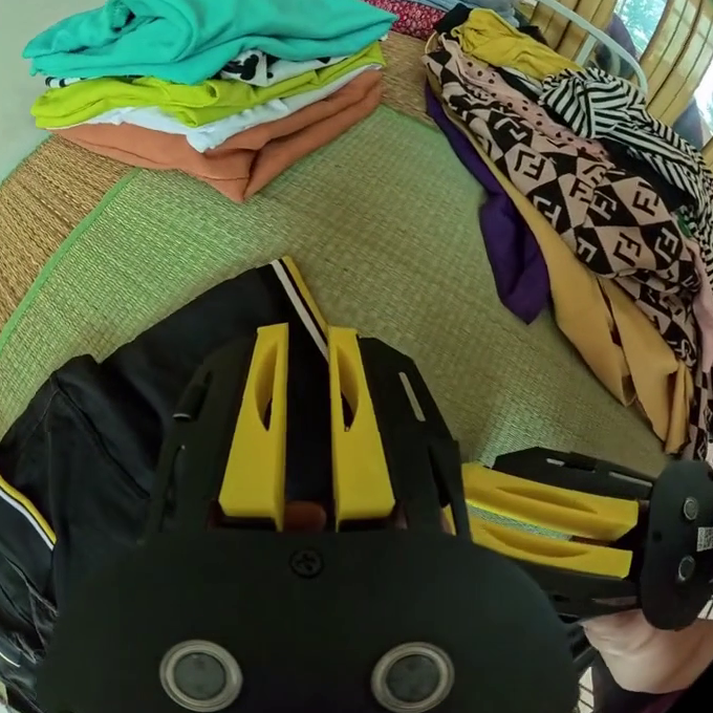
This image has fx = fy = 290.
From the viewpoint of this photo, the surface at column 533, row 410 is 20.6 centimetres away.
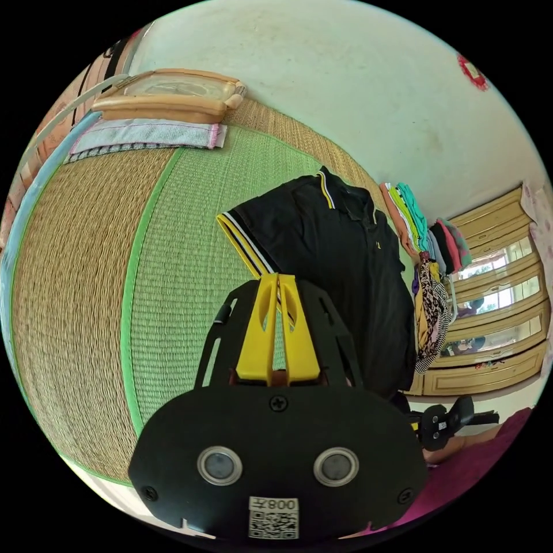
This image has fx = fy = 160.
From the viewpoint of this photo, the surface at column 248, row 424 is 4.0 centimetres away.
